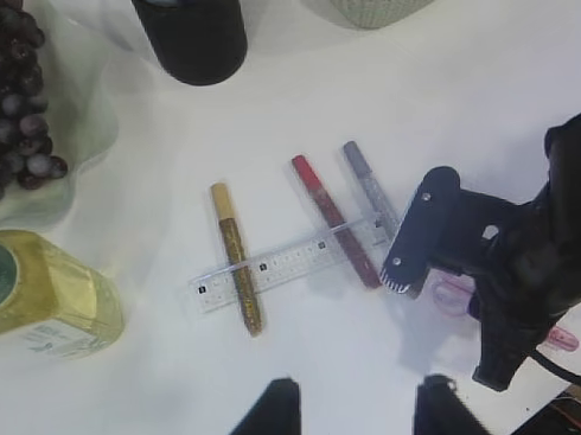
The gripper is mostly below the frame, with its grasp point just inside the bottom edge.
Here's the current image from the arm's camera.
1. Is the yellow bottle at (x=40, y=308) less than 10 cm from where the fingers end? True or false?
false
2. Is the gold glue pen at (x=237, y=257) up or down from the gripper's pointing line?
down
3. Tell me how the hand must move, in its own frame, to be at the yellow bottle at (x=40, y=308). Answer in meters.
left 0.177 m; down 0.069 m; forward 0.199 m
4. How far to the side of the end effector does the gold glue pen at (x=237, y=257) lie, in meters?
left 0.093 m
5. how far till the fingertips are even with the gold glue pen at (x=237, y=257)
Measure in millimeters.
337 mm
